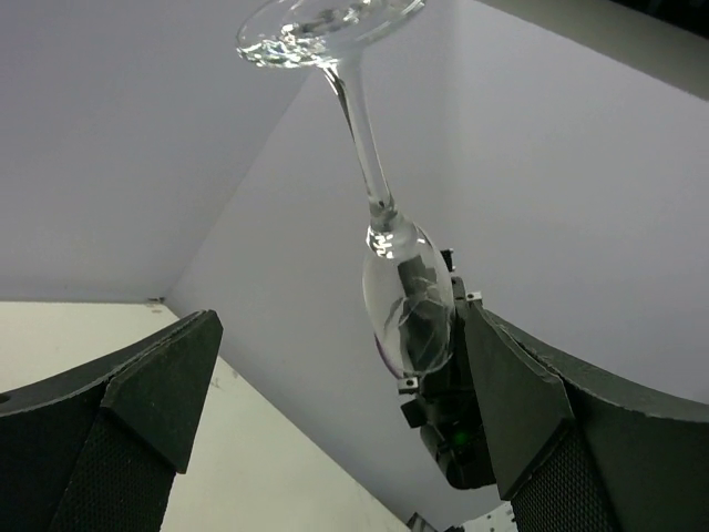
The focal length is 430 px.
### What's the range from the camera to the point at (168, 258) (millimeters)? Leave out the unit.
962

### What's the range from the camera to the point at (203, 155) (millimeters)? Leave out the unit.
859

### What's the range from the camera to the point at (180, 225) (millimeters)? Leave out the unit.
926

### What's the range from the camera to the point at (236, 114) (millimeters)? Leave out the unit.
864

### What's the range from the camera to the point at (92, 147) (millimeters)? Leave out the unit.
660

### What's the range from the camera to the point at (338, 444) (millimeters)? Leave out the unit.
885

